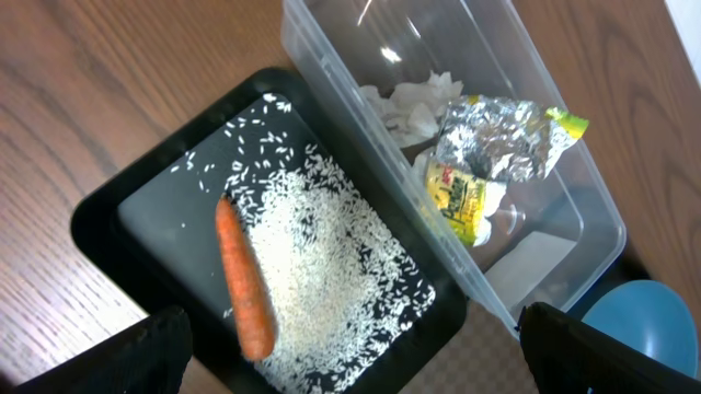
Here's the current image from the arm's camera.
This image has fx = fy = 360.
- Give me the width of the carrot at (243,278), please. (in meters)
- 0.026 m.
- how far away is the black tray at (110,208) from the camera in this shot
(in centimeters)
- 26.0 cm.
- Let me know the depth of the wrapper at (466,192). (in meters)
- 0.306 m.
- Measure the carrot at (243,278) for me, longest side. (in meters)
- 0.129 m.
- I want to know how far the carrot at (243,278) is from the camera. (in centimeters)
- 27.2 cm.
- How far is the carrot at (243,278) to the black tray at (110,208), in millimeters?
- 110 mm.
